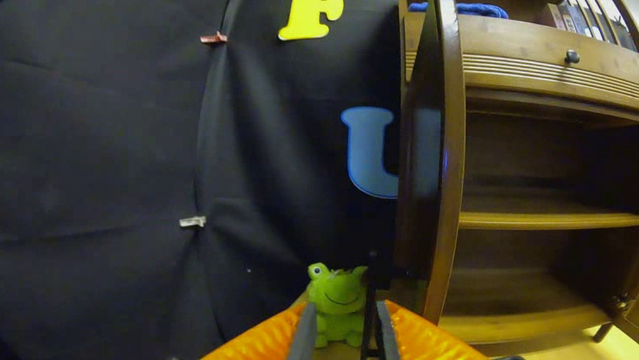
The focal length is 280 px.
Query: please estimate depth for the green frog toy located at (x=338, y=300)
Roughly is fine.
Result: about 534 mm
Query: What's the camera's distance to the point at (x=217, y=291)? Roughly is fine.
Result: about 920 mm
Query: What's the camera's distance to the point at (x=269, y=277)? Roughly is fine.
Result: about 956 mm
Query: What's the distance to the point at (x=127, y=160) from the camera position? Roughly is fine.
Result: about 601 mm
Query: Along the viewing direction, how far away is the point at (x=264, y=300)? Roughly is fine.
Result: about 965 mm
